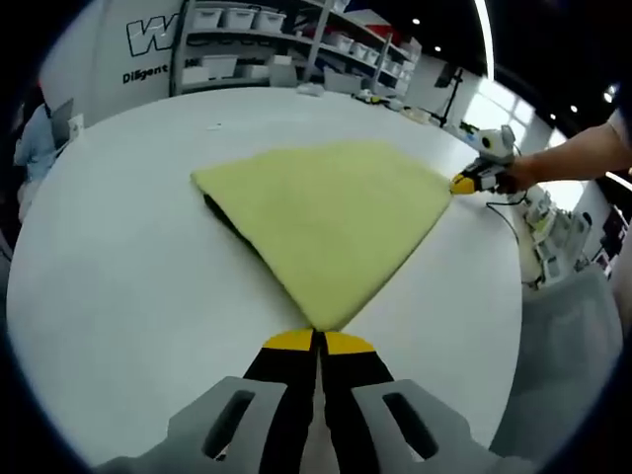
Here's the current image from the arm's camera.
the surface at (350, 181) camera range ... 0.249 meters
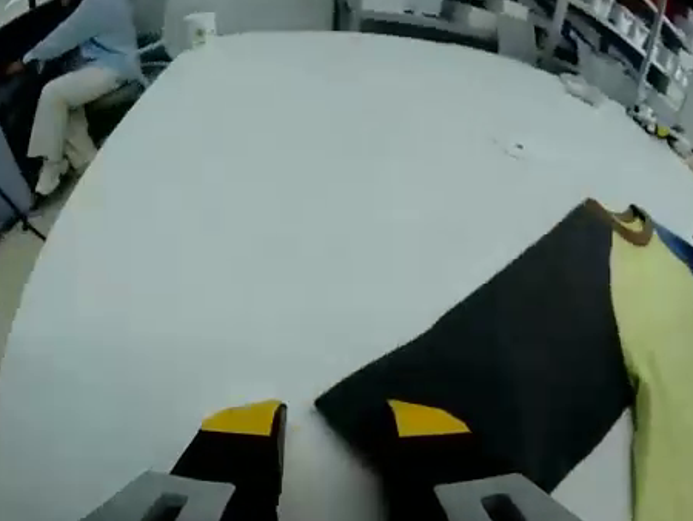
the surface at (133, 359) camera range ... 0.146 meters
